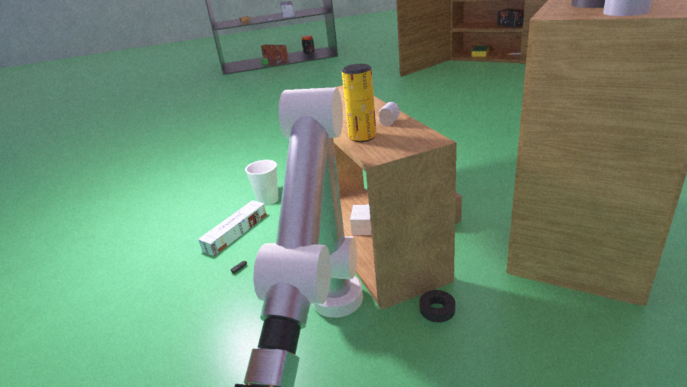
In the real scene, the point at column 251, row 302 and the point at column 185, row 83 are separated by 2.062 m, point to point.
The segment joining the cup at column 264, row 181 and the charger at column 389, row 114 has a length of 0.512 m.
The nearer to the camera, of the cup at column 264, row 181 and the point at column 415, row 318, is the point at column 415, row 318.
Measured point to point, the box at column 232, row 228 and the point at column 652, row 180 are 0.902 m apart.
